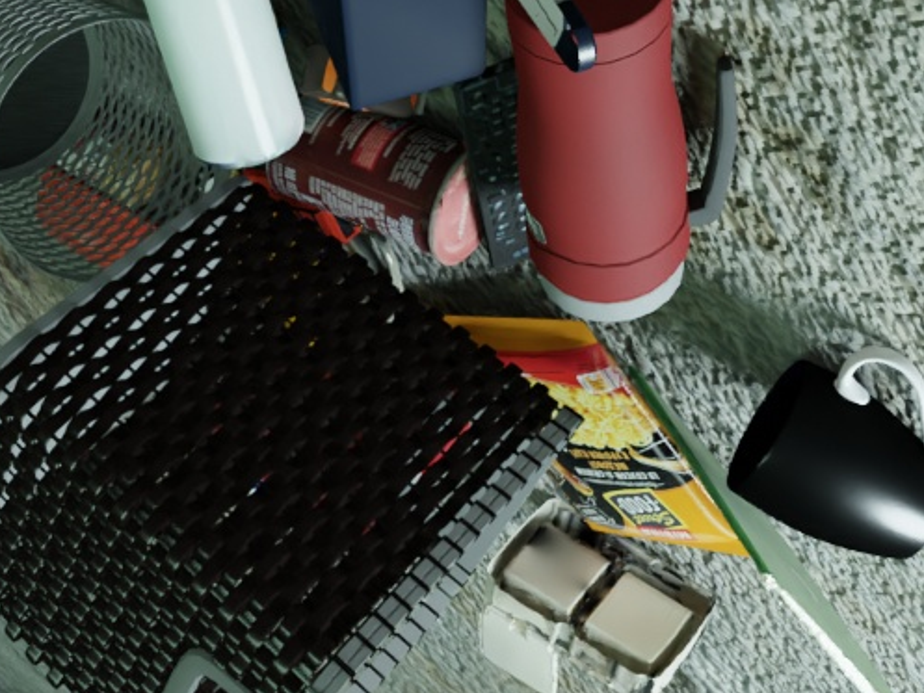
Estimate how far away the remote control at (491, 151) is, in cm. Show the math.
Edges: (489, 66), (503, 269)
Real size across the view ≈ 11.2 cm
Size in the image = √((503 - 489)² + (269 - 66)²) = 203 px
Focal length ≈ 1710 px
Distance = focal length · real size / size in the image = 1710 · 11.2 / 203 = 94.3 cm
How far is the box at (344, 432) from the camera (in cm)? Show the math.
Edges: (208, 416), (500, 416)
Real size across the view ≈ 20.4 cm
Size in the image = 500 - 208 = 292 px
Distance = focal length · real size / size in the image = 1710 · 20.4 / 292 = 119.5 cm
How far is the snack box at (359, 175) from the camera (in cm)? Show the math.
Edges: (269, 162), (477, 247)
Real size across the view ≈ 13.0 cm
Size in the image = √((477 - 269)² + (247 - 162)²) = 225 px
Distance = focal length · real size / size in the image = 1710 · 13.0 / 225 = 98.8 cm
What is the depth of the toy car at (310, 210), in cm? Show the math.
Edges: (245, 168), (364, 243)
Real size across the view ≈ 8.9 cm
Size in the image = √((364 - 245)² + (243 - 168)²) = 141 px
Distance = focal length · real size / size in the image = 1710 · 8.9 / 141 = 107.9 cm
